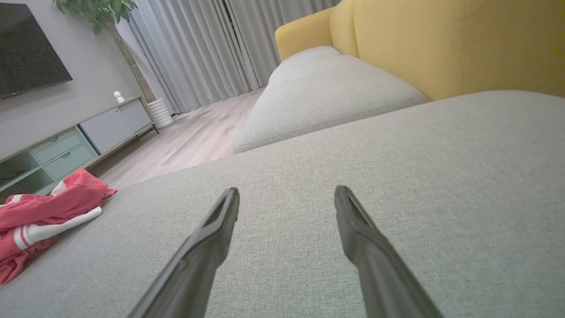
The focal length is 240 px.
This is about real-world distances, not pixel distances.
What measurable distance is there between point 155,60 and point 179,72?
0.39 metres

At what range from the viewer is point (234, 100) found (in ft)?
11.43

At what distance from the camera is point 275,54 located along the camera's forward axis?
142.30 inches

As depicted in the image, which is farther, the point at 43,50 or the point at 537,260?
the point at 43,50

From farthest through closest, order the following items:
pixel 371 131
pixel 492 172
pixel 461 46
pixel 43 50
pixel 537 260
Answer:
pixel 43 50
pixel 461 46
pixel 371 131
pixel 492 172
pixel 537 260

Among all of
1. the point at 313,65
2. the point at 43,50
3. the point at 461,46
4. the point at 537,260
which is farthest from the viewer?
the point at 43,50

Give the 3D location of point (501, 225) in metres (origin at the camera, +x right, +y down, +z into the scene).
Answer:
(0.174, 0.052, 0.177)

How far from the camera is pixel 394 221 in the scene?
209 mm

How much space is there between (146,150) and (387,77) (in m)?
2.54

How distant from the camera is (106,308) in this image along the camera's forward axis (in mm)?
224

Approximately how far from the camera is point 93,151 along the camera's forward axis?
213.7 centimetres

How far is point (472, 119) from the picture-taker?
1.073ft

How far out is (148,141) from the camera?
2.88 meters

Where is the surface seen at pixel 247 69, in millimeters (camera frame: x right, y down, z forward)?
(-541, -1370, 3720)

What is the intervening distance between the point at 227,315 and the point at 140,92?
154.01 inches

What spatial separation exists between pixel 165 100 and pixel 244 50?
158.0cm

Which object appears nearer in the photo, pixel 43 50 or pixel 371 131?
pixel 371 131

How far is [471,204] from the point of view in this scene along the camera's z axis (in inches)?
7.93

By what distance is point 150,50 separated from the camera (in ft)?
12.04

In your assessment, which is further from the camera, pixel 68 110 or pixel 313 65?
pixel 68 110

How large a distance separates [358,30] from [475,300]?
1.53 meters

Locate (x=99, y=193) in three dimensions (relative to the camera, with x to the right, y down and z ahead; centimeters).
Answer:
(-36.5, 6.8, 46.0)

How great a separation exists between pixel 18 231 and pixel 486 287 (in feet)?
1.92
